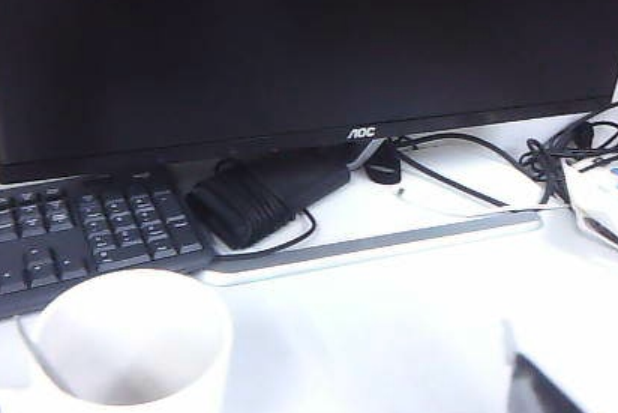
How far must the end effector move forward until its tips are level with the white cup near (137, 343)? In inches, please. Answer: Roughly 7 in.
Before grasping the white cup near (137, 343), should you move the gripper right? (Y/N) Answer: N.
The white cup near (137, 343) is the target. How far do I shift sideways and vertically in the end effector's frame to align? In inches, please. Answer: 3 in left, 7 in down.
